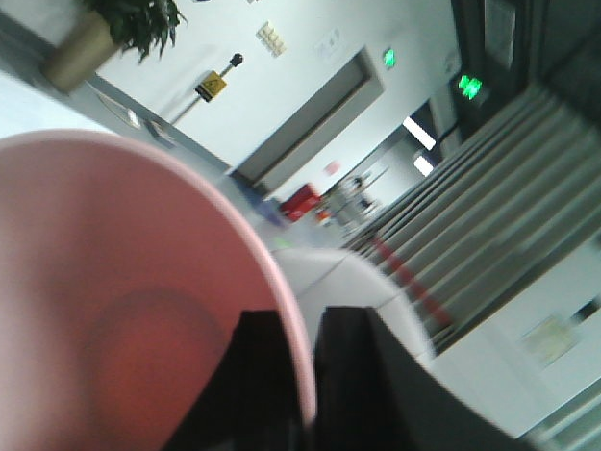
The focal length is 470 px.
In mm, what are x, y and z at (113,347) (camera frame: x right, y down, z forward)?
(-63, 41, 162)

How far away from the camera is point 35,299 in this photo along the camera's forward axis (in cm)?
15.2

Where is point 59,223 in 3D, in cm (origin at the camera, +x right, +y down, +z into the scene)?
(-7.1, -0.1, 14.0)

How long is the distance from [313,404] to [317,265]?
3.490ft

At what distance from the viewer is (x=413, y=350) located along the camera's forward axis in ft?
3.559

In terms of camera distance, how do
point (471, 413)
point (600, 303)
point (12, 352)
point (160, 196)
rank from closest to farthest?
point (471, 413)
point (160, 196)
point (12, 352)
point (600, 303)

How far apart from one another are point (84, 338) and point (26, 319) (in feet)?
0.061

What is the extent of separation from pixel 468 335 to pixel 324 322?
9.559 ft

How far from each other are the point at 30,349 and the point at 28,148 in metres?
0.072

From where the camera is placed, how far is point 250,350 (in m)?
0.100

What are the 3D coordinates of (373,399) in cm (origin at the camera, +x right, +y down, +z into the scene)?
(1.4, 3.2, 8.9)

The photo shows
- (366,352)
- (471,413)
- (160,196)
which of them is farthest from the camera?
(160,196)

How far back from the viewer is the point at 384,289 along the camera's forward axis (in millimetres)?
1179

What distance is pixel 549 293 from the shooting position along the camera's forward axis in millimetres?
2646

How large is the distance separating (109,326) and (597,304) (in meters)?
2.888

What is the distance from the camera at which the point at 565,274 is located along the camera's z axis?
263.2 cm

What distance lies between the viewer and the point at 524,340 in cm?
264.6

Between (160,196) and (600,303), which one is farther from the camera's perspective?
(600,303)

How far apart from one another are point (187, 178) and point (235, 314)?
0.187 feet

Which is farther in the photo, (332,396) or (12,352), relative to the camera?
(12,352)

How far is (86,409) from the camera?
15.8 centimetres

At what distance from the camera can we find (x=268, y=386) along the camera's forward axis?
0.296 ft

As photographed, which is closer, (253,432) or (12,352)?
(253,432)
